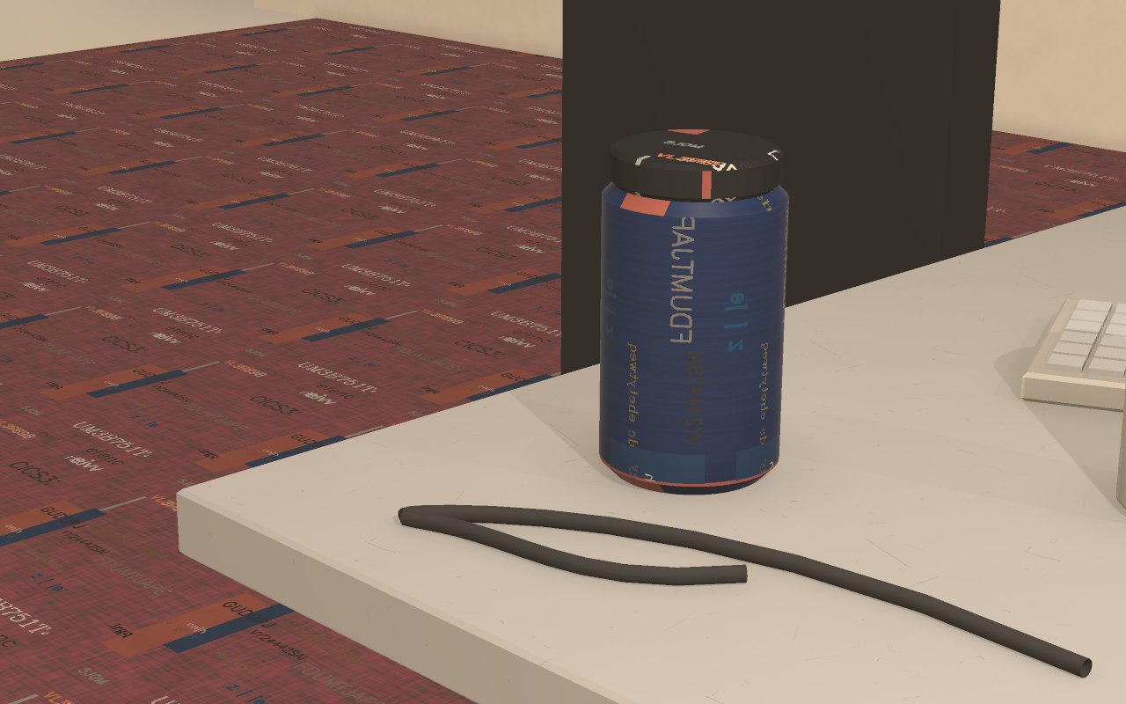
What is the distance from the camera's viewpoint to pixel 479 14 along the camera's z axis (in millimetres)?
5845

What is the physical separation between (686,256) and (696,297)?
0.017 meters

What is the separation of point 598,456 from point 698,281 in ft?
0.370

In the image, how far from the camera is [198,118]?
4952mm

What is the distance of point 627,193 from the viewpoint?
2.865ft

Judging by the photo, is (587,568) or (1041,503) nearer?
(587,568)

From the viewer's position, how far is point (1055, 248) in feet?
4.159

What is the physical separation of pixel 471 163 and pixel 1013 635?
12.561ft

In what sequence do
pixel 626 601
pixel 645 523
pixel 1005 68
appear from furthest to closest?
pixel 1005 68
pixel 645 523
pixel 626 601

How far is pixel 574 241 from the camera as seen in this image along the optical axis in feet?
8.626

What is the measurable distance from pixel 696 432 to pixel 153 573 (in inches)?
68.87

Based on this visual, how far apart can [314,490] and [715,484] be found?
0.165 meters

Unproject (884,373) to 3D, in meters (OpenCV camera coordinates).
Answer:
(0.154, 0.010, 1.049)

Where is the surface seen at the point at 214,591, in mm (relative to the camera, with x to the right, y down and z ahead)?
(-397, 273, 2487)

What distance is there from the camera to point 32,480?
2815 mm

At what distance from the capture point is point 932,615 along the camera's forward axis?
2.569 feet

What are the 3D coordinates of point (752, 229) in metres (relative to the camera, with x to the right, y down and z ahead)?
(0.075, -0.049, 0.863)

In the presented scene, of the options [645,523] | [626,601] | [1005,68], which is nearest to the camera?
[626,601]

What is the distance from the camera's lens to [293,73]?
17.952 ft

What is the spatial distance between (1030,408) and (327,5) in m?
5.406

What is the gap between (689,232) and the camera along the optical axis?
85.7 centimetres
